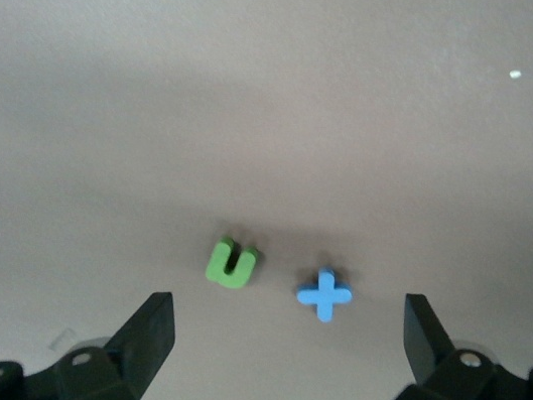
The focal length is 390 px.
The lateral correction needed for the blue plus at 328,292 is to the right.
